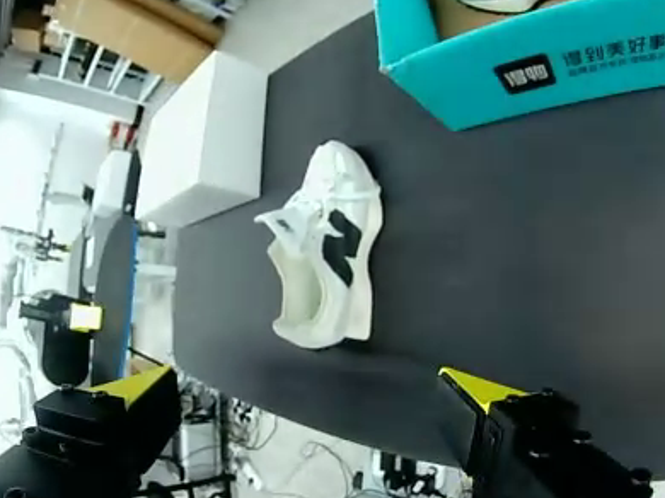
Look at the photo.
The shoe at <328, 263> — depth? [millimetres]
Around 440 millimetres.
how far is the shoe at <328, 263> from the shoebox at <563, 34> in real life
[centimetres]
Around 35.9 centimetres.
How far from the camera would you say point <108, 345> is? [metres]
Around 0.276 metres.
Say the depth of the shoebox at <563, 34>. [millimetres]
Around 219 millimetres.
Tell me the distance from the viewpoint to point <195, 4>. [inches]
Around 107.1 inches.
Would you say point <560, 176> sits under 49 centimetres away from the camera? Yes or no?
Yes.
